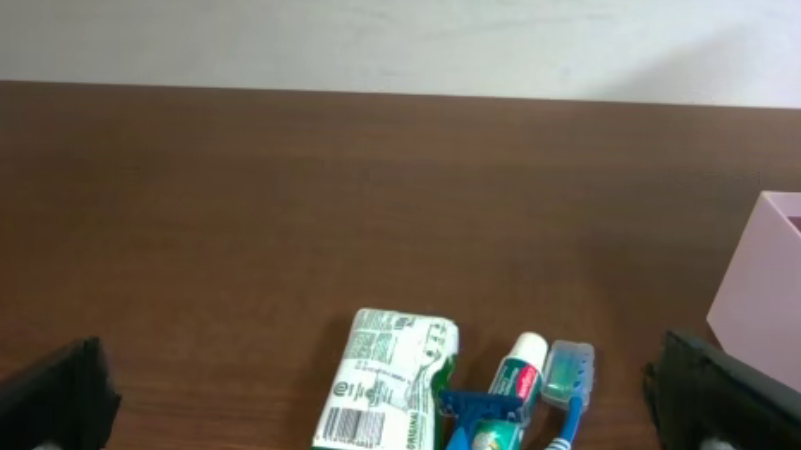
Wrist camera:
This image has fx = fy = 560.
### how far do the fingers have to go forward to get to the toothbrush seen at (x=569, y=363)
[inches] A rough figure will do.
6 inches

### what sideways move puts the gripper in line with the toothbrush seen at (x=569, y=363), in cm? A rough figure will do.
right 10 centimeters

